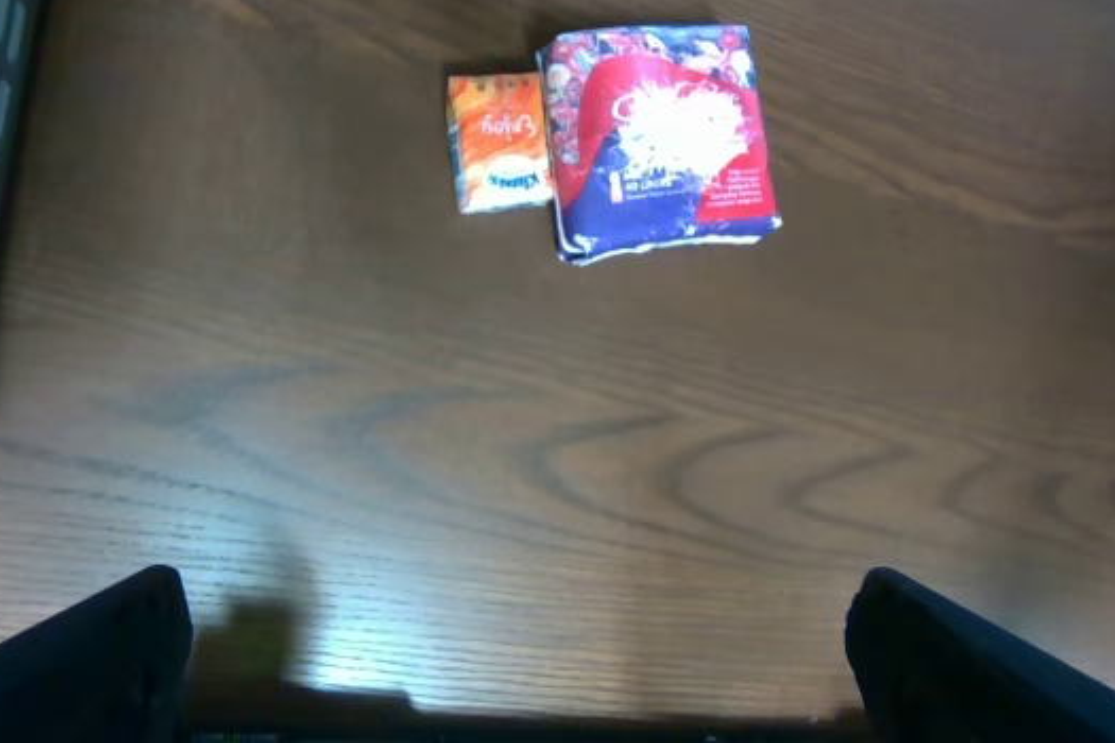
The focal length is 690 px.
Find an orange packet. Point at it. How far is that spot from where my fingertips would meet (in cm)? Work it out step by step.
Where the fingertips would meet: at (508, 606), depth ≈ 9.5 cm
Orange packet: at (495, 107), depth ≈ 38.9 cm
Ahead = object depth - fingertip depth = 38.9 - 9.5 = 29.4 cm
Right of the fingertips ≈ -1.0 cm
Down from the fingertips ≈ -17.8 cm
Distance = √(ahead² + right² + down²) = √(29.4² + (-1.0)² + (-17.8)²) = 34.4 cm
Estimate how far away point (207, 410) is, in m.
0.385
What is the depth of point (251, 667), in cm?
39.1
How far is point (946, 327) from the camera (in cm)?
51.2
